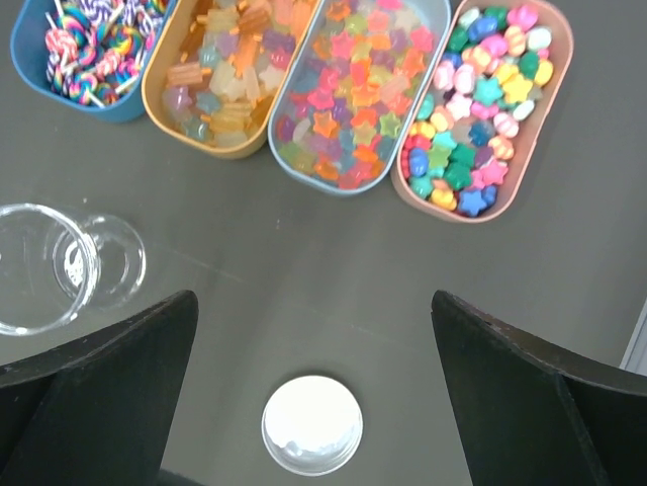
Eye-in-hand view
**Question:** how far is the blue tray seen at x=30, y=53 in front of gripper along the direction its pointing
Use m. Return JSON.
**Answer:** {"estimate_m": 0.242}

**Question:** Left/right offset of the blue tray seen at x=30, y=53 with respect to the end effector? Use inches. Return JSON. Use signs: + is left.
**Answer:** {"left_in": 9.1}

